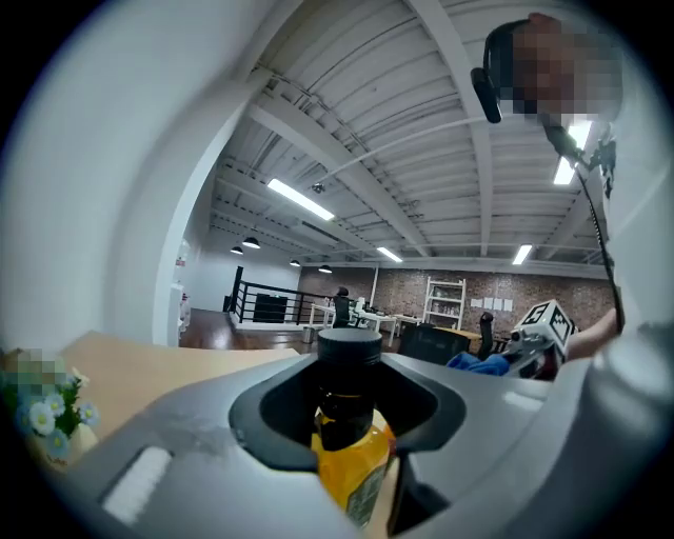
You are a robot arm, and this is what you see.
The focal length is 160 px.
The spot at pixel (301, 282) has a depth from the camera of 642cm.
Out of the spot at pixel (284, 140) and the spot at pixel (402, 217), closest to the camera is the spot at pixel (284, 140).
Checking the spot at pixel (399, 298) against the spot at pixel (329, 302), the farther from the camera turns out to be the spot at pixel (399, 298).
